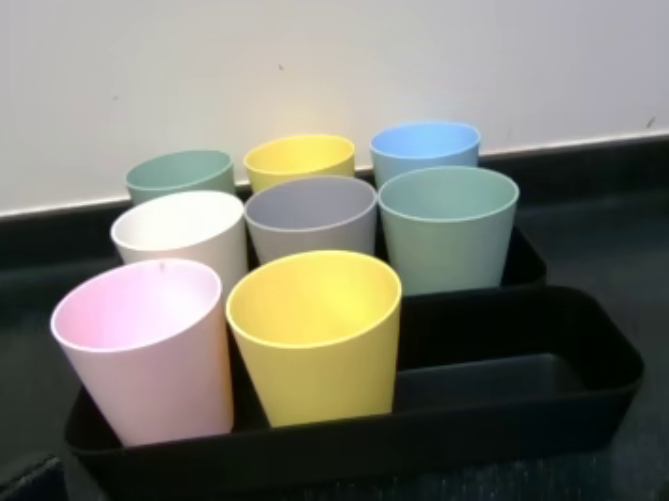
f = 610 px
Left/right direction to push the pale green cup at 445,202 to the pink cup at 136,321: left.
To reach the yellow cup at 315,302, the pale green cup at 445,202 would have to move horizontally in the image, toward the left.
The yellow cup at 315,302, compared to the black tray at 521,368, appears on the left side in the image.
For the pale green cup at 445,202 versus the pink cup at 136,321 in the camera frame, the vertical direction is up.
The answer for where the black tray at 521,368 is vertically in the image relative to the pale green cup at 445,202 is down.
